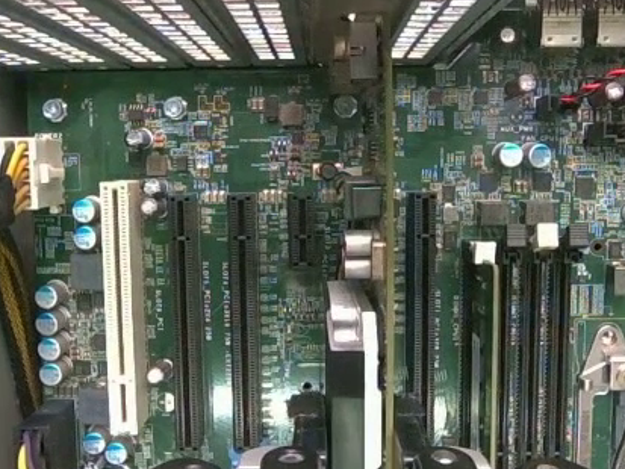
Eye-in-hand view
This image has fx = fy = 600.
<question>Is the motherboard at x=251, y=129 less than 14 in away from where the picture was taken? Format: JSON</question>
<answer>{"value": true}</answer>
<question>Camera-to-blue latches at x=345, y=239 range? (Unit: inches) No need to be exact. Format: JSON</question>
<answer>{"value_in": null}</answer>
